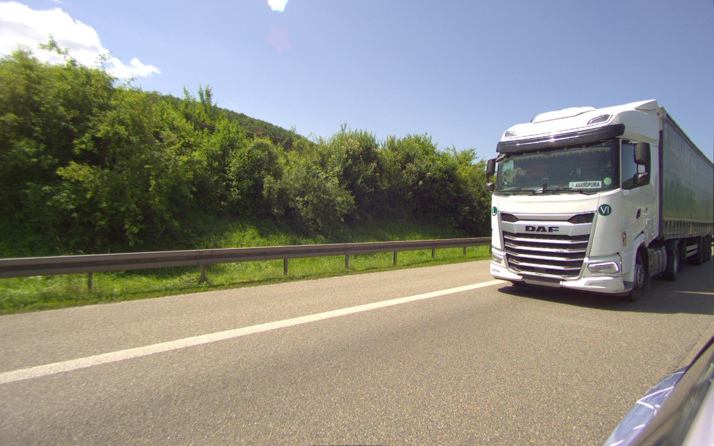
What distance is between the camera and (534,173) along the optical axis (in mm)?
8664

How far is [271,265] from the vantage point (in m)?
11.2

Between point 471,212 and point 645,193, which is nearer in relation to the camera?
point 645,193

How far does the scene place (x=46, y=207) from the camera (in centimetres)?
877

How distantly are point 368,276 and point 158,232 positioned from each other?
18.0 feet

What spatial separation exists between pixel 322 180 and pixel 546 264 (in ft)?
29.3

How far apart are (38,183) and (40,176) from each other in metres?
0.58

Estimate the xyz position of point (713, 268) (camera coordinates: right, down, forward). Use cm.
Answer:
(1153, 153, 1178)

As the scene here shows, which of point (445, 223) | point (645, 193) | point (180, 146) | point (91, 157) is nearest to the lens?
point (645, 193)

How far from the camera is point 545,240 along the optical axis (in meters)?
7.35

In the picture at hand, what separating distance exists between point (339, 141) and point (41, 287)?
11314 millimetres

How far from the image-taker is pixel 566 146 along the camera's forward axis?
22.9 ft

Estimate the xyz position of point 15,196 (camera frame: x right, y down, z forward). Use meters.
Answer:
(-8.12, -0.53, 8.90)

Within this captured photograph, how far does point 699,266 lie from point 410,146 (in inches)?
487

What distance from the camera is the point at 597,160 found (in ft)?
27.8

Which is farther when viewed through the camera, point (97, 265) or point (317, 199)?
point (317, 199)

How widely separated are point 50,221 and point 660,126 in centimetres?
1381

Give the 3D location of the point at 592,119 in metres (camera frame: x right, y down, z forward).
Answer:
(4.34, -1.73, 6.68)

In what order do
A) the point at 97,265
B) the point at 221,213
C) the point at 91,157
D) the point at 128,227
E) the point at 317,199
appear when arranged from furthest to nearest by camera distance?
the point at 317,199, the point at 221,213, the point at 91,157, the point at 128,227, the point at 97,265

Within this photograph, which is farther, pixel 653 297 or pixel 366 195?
pixel 366 195

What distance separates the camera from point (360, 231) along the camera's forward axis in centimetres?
1584

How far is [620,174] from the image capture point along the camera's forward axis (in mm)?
6399

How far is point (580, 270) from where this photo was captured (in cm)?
661
